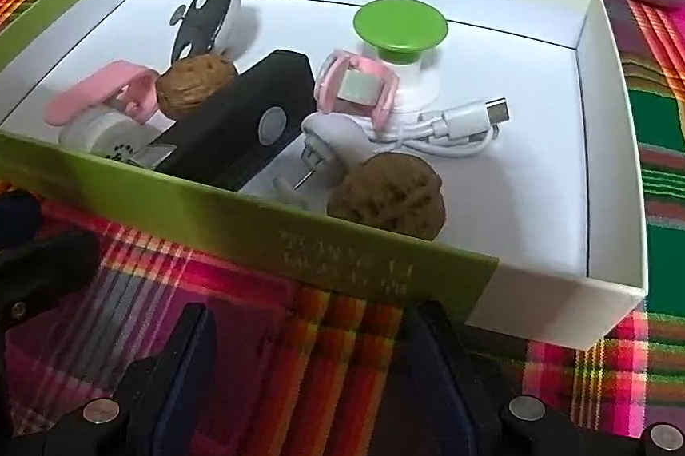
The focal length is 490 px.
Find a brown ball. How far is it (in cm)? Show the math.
Position in the image: (392, 191)
Endpoints: (344, 179), (444, 203)
Apparent span = sqrt((444 - 344)**2 + (203 - 179)**2) = 103 px
Physical span ~ 2.7 cm
Depth = focal length * physical span / apparent span = 490 * 2.7 / 103 = 12.8 cm
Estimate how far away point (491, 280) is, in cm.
10.3
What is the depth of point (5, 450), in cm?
6.5
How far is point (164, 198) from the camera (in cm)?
12.4
